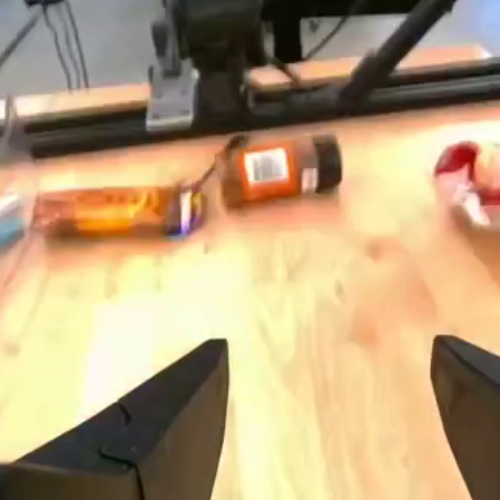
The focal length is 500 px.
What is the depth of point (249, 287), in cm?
35.9
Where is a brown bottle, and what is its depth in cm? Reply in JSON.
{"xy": [278, 168], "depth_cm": 41.4}
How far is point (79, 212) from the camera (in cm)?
40.2
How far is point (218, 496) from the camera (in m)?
0.25
